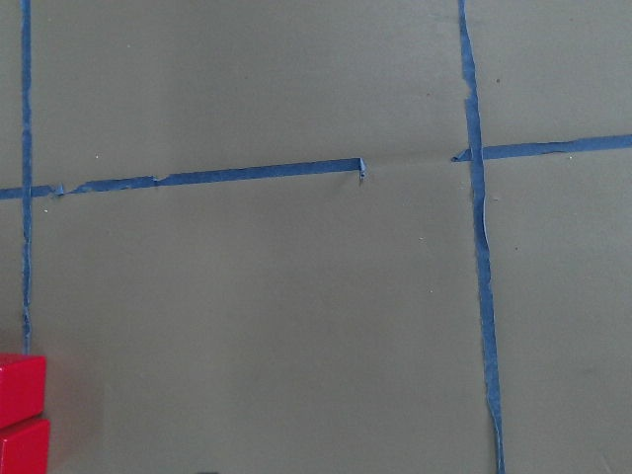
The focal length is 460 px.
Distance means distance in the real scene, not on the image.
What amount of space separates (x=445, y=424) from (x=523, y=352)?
81 millimetres

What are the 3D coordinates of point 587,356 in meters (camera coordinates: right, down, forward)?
(0.201, 0.090, 0.339)

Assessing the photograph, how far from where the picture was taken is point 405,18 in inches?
14.92

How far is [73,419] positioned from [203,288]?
162 mm

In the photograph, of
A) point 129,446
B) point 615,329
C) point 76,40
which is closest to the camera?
point 615,329

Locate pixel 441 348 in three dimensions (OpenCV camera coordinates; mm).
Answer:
(97, 87, 354)

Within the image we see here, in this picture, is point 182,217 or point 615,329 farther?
point 182,217

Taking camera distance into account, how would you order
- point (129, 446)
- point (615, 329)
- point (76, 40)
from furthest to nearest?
point (76, 40), point (129, 446), point (615, 329)

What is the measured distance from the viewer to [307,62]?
1.273 feet

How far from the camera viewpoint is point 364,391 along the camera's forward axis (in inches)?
14.18

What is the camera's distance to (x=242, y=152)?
0.390 m

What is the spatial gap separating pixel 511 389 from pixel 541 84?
9.37 inches

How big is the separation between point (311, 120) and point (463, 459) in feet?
0.961

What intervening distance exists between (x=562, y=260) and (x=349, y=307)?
167mm

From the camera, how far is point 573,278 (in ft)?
1.131

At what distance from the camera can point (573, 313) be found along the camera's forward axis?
34.3 centimetres

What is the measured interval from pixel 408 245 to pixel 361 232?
0.126 feet

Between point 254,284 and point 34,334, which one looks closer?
point 254,284

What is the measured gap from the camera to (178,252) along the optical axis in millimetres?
392

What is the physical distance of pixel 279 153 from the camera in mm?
385

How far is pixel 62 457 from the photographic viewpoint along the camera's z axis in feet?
1.286

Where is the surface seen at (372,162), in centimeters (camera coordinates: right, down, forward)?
(4.5, -6.0, 37.4)

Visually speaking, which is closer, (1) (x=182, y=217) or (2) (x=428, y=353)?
(2) (x=428, y=353)
